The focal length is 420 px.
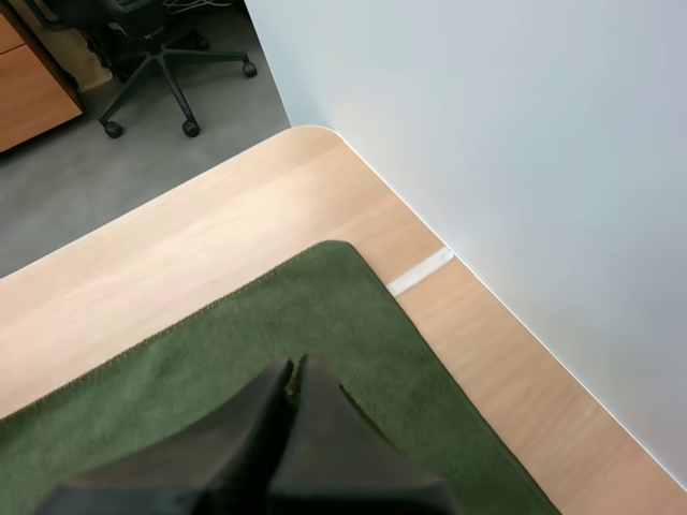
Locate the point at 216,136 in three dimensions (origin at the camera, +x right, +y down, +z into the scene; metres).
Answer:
(-0.508, -0.480, 1.595)

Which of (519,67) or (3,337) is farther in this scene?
(3,337)

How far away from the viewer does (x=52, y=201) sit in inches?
61.90

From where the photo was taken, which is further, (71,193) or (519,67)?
(71,193)

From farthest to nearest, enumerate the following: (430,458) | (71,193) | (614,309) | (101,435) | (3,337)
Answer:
(71,193)
(3,337)
(101,435)
(430,458)
(614,309)

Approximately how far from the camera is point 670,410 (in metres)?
0.19

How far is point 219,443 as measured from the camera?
0.07 metres

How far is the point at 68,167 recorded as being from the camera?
1.67 m

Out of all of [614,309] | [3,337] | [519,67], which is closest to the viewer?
[519,67]

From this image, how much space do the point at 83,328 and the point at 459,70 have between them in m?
0.34

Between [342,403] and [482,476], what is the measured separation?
189 millimetres

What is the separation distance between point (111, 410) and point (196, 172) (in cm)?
134.7

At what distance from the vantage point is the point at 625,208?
14.7 centimetres

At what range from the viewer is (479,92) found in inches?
7.25

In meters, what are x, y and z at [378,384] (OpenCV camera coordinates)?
(0.019, 0.080, 0.270)

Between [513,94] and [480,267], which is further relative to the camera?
[480,267]

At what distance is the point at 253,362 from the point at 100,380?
11.9cm

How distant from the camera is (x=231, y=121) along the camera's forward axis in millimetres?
1626

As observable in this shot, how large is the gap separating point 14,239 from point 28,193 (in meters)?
0.23

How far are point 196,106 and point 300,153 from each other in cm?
154.3

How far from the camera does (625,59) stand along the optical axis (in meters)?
0.12

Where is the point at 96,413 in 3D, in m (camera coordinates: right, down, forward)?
(-0.178, 0.108, 0.292)

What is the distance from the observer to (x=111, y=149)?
1.67 metres
